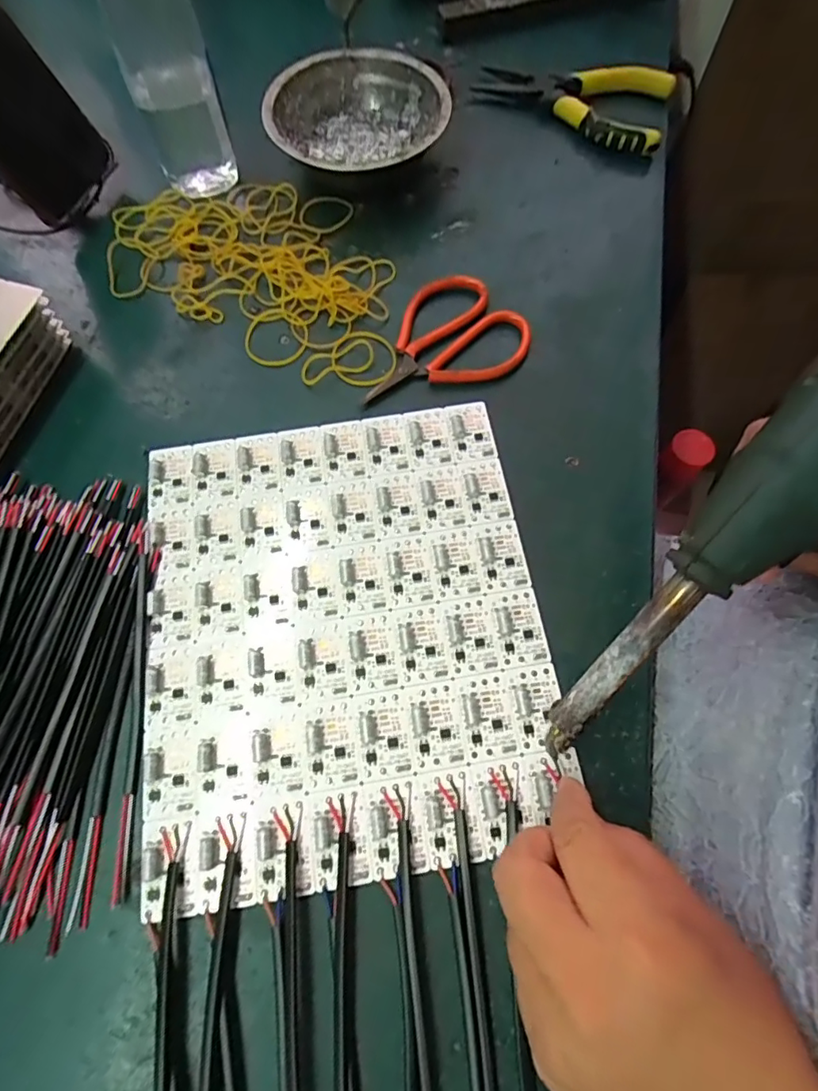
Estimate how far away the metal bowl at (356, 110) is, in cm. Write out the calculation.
Edges: (260, 113), (452, 105)
True span ≈ 13.7 cm
Span in the image = √((452 - 260)² + (113 - 105)²) = 192 px
Focal length ≈ 520 px
Depth = focal length × true span / span in the image = 520 × 13.7 / 192 = 37.1 cm
